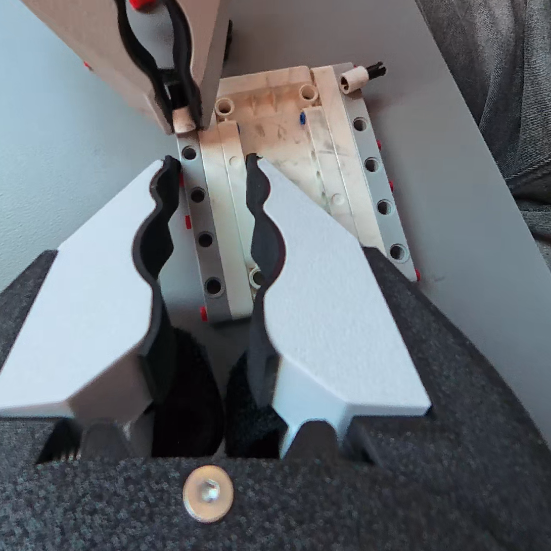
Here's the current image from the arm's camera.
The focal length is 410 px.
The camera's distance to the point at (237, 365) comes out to 5.6 inches.
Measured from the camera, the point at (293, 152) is 5.9 inches away.
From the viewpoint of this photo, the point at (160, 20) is 5.9 inches away.
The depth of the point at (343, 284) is 3.5 inches.
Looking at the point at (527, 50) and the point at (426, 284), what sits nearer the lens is the point at (426, 284).
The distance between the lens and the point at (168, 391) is 5.5 inches.
